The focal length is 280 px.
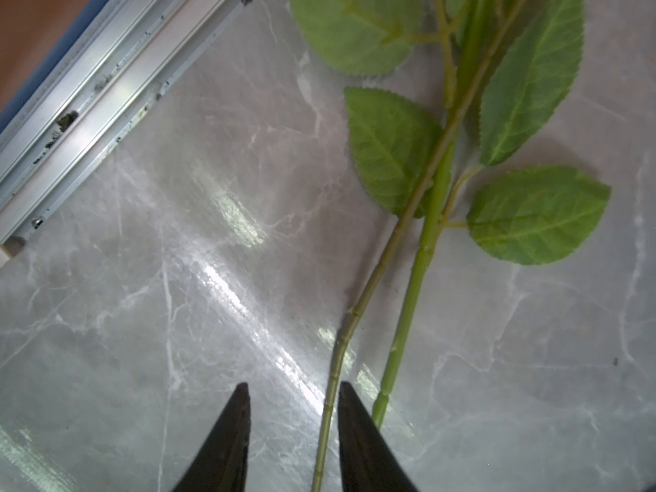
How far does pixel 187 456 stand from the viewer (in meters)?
0.138

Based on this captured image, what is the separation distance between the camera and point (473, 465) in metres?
0.149

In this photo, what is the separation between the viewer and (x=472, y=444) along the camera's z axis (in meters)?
0.146

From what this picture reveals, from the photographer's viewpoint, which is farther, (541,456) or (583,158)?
(541,456)

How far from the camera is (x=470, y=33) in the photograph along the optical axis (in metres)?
0.101

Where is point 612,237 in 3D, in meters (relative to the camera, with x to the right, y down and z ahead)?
(0.113, -0.004, 0.127)

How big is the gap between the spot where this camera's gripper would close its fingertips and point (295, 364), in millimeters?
35

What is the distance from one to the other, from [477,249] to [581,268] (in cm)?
4.4

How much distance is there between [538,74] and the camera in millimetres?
104

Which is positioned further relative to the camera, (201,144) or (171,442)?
(171,442)

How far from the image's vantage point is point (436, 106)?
108 millimetres

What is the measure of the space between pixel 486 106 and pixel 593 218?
5.7cm

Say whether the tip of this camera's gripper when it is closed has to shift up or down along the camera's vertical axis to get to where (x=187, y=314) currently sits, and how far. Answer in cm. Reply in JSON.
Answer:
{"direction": "up", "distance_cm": 2.0}

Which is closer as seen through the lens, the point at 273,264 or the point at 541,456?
the point at 273,264

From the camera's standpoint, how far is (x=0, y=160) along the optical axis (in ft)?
0.412

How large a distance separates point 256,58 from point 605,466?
236 millimetres

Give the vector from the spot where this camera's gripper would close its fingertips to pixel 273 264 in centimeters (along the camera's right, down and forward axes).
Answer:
(-1.2, -4.2, 2.4)

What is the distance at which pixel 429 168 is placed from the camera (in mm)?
106

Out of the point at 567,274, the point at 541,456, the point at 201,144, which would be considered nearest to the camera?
the point at 201,144

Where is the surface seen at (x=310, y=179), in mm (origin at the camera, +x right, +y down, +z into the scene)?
(-8, -25, 111)

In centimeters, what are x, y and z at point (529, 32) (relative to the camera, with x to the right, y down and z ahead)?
(6.4, -6.4, 9.7)

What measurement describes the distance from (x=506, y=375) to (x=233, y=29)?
0.179m

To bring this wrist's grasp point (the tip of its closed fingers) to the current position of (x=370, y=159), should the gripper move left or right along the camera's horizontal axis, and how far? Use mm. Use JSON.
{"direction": "right", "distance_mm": 28}

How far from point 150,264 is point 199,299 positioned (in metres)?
0.026

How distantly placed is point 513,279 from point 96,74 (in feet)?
0.688

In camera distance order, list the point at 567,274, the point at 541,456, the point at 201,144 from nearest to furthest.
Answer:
the point at 201,144
the point at 567,274
the point at 541,456

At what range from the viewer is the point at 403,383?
135 mm
